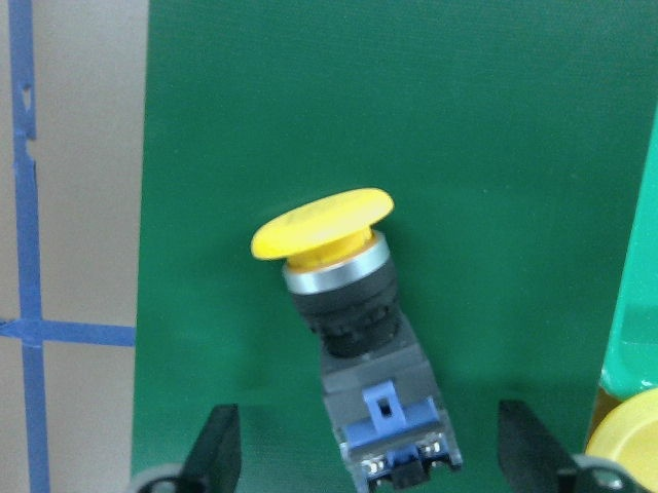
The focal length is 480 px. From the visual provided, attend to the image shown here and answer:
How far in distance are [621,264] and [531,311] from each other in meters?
0.031

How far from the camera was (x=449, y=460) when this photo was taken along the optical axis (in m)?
0.131

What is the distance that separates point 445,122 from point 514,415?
87 millimetres

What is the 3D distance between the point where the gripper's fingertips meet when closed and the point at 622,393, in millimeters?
122

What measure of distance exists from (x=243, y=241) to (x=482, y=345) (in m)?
0.082

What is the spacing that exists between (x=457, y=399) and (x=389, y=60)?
0.351 ft

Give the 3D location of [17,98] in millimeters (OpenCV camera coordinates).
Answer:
(-138, -66, 209)

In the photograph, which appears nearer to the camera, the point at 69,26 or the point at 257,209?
the point at 257,209

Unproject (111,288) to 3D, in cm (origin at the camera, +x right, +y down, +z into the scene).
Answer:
(-10.3, 1.9, 22.4)

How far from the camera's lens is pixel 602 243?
146mm

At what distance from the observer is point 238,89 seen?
0.137m

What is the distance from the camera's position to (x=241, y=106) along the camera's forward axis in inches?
5.43

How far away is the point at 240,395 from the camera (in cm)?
15.4

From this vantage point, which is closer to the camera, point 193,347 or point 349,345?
point 349,345

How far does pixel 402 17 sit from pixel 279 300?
0.090 m

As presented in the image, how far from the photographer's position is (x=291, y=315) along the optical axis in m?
0.149

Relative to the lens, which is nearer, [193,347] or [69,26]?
[193,347]

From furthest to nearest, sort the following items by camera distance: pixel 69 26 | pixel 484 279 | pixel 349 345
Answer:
pixel 69 26, pixel 484 279, pixel 349 345

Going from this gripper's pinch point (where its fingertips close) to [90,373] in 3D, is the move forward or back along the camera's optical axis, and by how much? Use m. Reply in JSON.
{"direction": "forward", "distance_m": 0.071}

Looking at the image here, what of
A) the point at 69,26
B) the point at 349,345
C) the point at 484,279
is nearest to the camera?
the point at 349,345

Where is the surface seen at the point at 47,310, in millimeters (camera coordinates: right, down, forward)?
(-134, 30, 225)

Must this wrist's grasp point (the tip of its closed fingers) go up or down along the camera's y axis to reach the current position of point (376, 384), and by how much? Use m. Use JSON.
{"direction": "up", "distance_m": 0.021}

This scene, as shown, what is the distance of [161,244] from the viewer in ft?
0.475

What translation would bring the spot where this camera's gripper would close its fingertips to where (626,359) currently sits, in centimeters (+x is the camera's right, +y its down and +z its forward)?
(11.9, -0.7, 5.1)

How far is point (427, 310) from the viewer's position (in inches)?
5.88

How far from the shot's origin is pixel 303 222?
0.406ft

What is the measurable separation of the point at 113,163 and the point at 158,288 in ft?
0.311
